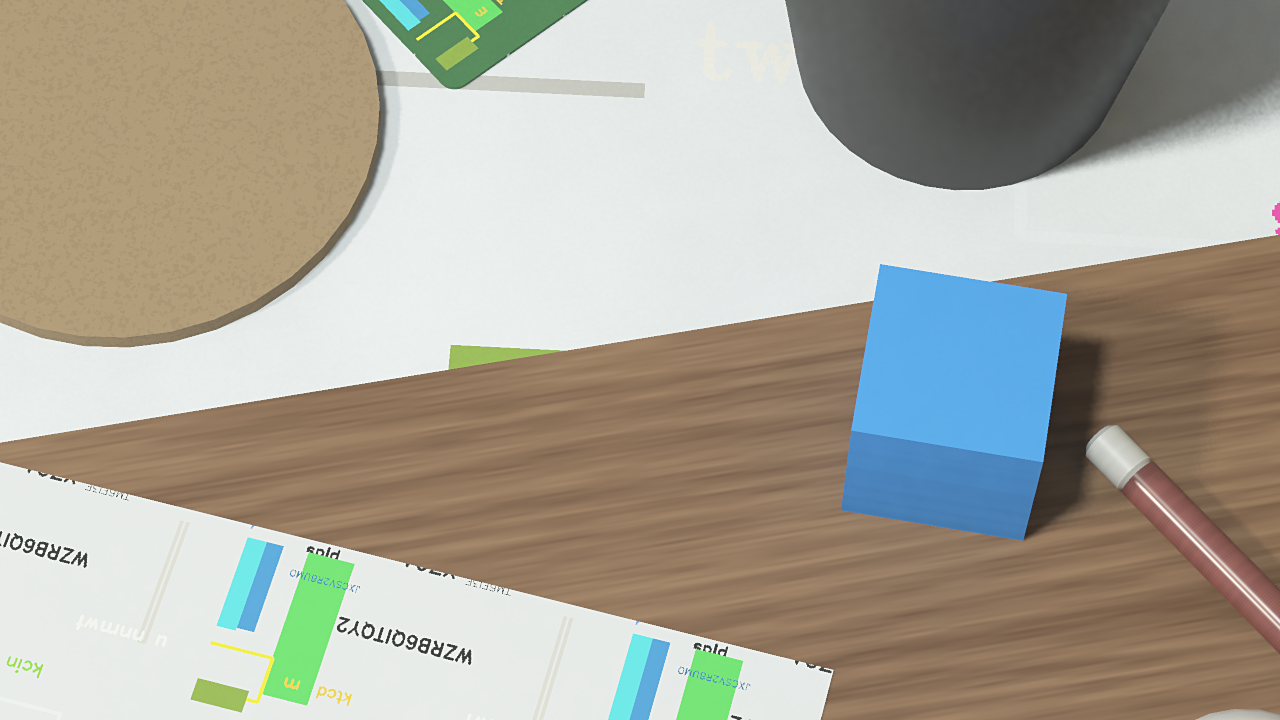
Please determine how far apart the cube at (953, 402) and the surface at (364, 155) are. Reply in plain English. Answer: Around 12.8 centimetres.
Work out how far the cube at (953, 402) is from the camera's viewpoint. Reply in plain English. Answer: Somewhere near 55.3 centimetres.
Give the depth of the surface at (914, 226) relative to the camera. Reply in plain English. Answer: It's 60.7 centimetres away.
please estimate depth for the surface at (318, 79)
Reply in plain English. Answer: I'd estimate 61.7 centimetres.
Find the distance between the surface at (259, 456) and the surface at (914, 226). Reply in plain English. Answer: Estimated: 12.9 centimetres.
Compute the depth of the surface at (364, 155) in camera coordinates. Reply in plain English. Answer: Its depth is about 61.0 centimetres.
